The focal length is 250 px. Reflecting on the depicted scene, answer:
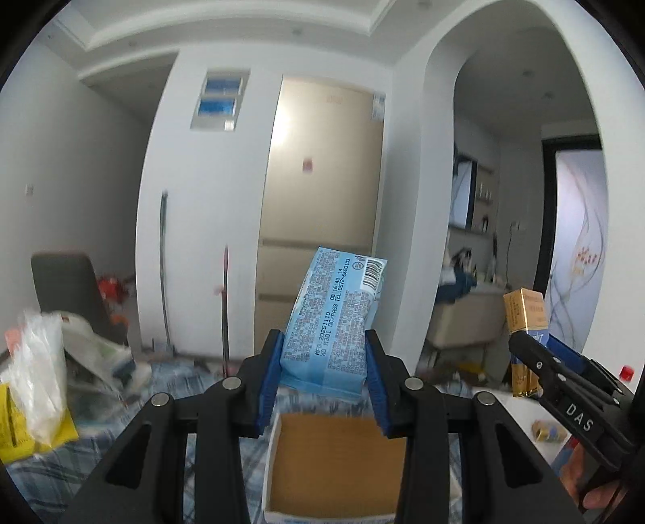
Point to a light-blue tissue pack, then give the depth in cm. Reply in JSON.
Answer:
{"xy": [332, 322], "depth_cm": 11.1}

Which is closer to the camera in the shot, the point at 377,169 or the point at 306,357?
the point at 306,357

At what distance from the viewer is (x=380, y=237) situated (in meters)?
1.653

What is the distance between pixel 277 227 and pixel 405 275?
740 millimetres

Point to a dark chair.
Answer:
(68, 290)

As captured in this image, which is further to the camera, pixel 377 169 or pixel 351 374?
pixel 377 169

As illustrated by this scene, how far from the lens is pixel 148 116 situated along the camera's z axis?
7.295 feet

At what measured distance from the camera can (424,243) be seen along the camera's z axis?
1.285 metres

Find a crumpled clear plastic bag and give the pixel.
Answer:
(36,375)

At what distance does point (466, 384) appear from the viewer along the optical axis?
47.0 centimetres

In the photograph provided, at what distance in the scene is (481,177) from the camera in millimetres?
1742

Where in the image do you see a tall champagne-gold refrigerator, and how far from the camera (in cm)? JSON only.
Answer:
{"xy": [318, 225], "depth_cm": 107.6}

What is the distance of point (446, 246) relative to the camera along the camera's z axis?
136.7 centimetres

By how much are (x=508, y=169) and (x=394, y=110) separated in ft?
4.101

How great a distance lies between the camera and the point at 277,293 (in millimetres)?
1104

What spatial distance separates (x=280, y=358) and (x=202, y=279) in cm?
159.1

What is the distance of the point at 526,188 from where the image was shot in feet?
4.944

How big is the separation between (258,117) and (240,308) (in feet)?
4.190

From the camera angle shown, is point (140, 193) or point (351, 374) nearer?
point (351, 374)

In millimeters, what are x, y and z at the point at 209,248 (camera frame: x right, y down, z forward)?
(-720, -148, 1469)

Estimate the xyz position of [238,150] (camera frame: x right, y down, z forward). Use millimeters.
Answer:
(-535, -774, 1382)
